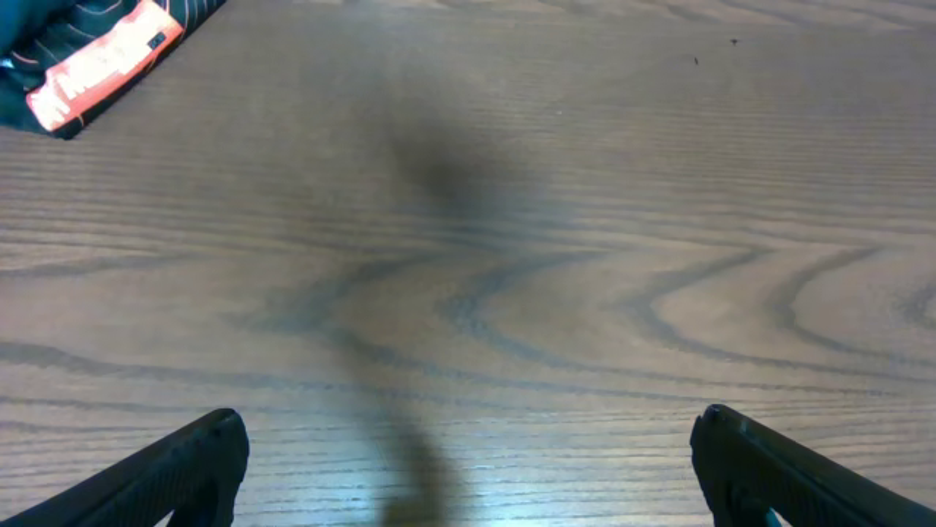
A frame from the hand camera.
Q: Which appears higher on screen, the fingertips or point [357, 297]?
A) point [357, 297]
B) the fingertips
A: A) point [357, 297]
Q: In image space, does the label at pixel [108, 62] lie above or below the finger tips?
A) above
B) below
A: A) above
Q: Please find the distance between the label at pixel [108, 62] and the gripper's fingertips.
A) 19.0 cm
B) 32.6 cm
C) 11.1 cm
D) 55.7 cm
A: B) 32.6 cm
